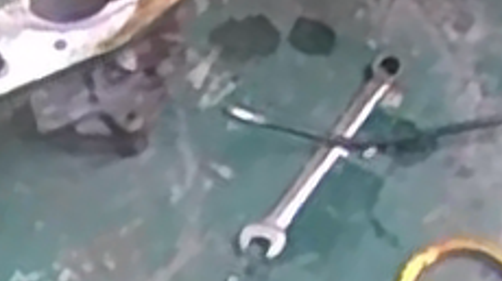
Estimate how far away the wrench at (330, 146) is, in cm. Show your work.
Opposite edges: (400, 64), (249, 257)
Actual size parallel to the image plane: about 15.9 cm
Size in pixels = sqrt((400 - 249)^2 + (257 - 64)^2) = 245 px
Focal length: about 1530 px
Depth = focal length * actual size / size in pixels = 1530 * 15.9 / 245 = 99.3 cm
